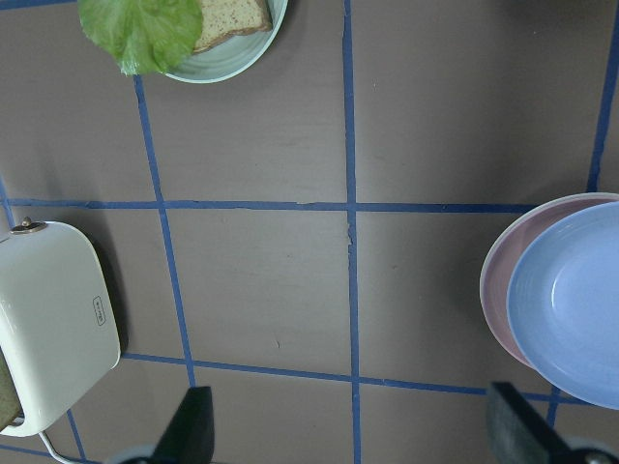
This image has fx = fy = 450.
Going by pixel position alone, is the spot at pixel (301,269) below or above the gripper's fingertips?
In the image, the spot at pixel (301,269) is above the gripper's fingertips.
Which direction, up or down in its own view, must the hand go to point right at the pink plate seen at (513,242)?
Should be up.
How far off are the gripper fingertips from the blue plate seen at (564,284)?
40.7 centimetres.
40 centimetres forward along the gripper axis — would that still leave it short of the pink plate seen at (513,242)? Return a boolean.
false
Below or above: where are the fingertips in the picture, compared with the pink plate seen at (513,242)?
The fingertips appear below the pink plate seen at (513,242) in the picture.
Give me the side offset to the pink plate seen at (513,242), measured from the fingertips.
For the pink plate seen at (513,242): 19.1 centimetres to the right.
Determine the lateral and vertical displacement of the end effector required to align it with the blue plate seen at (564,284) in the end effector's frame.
The in-plane displacement from the gripper axis to the blue plate seen at (564,284) amounts to 25.4 centimetres to the right and 3.3 centimetres down.
